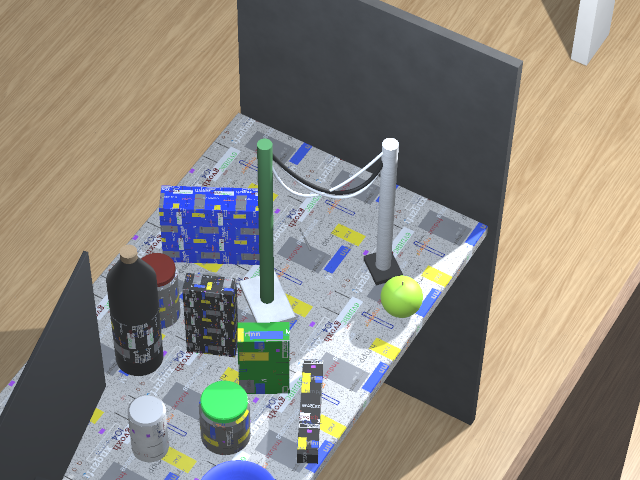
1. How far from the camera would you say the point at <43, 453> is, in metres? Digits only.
3.05
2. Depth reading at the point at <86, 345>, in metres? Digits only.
3.14
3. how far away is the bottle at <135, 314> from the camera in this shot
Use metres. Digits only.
3.36
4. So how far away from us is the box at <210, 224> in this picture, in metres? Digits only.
3.58
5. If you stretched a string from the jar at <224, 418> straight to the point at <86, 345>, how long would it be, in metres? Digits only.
0.31
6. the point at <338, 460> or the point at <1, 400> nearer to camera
point at <1, 400>
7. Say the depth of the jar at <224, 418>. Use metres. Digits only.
3.31
